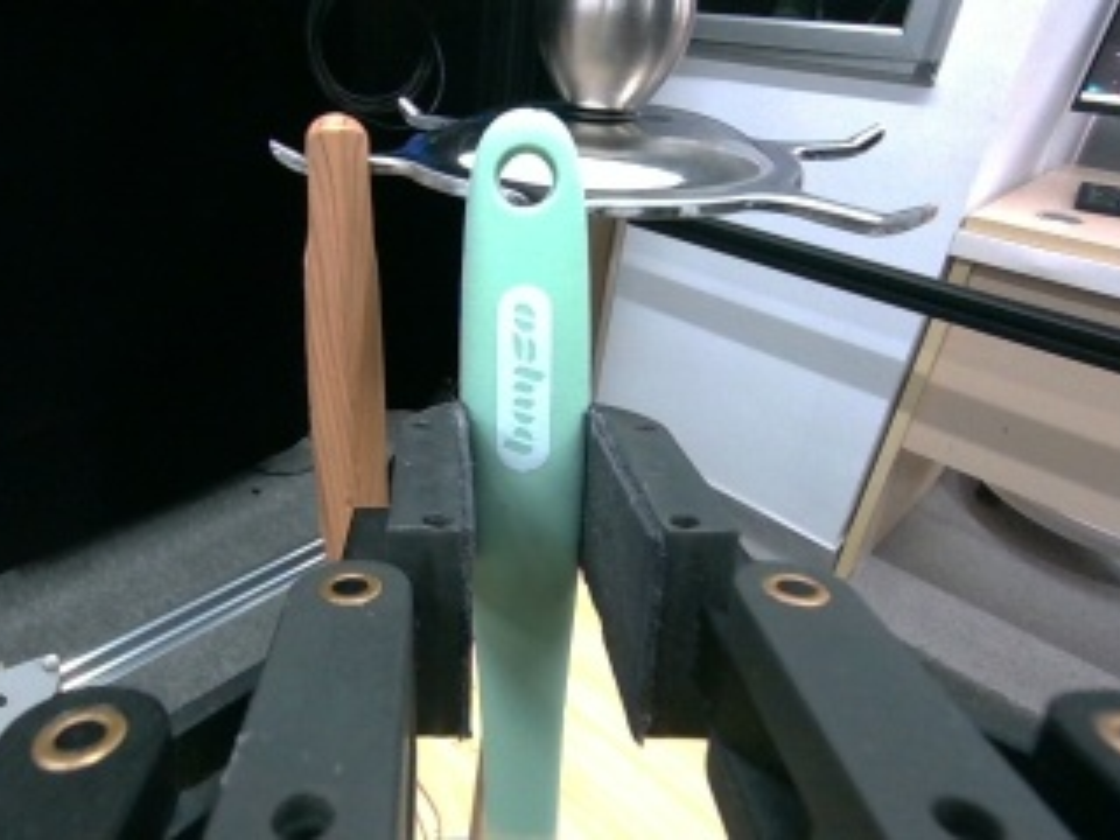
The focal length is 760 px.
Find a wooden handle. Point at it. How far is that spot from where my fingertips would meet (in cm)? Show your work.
Where the fingertips would meet: pixel (520, 464), depth ≈ 11.2 cm
Wooden handle: pixel (344, 337), depth ≈ 17.3 cm
Forward = object depth - fingertip depth = 17.3 - 11.2 = 6.1 cm
Right of the fingertips ≈ -3.5 cm
Down from the fingertips ≈ -2.5 cm
Total distance = √(forward² + right² + down²) = √(6.1² + (-3.5)² + (-2.5)²) = 7.5 cm
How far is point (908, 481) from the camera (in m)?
1.535
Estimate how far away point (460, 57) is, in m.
1.446
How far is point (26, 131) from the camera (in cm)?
103.2
